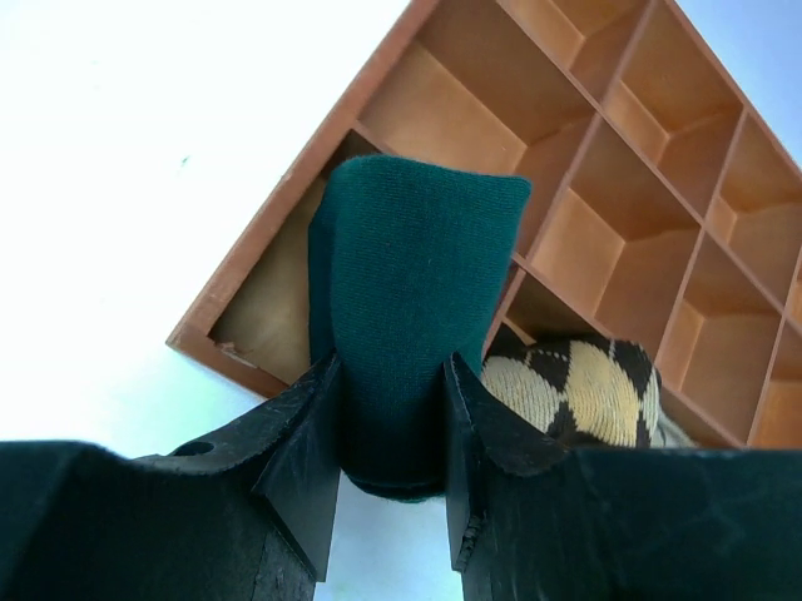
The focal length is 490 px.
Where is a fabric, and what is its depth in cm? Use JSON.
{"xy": [414, 238], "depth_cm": 12.3}
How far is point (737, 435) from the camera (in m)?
0.25
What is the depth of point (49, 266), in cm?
15.7
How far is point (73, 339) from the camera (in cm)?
15.9
